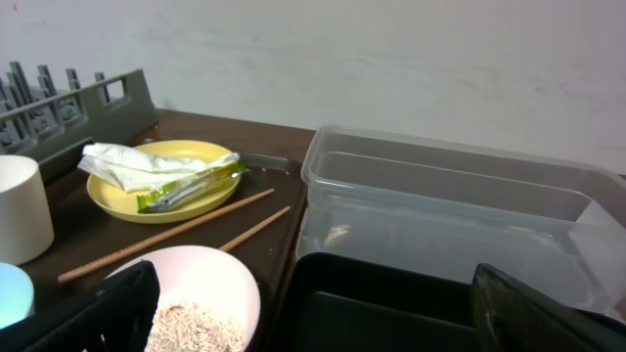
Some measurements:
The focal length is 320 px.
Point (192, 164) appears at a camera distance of 436 millimeters.
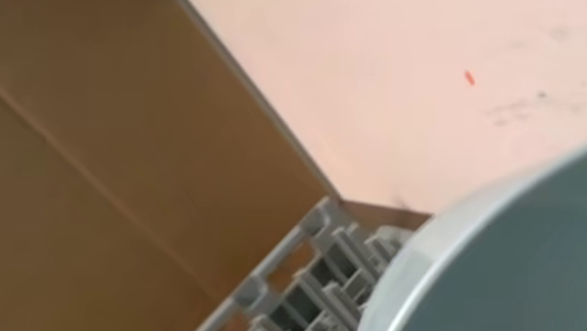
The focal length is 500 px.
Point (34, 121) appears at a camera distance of 542 millimeters.
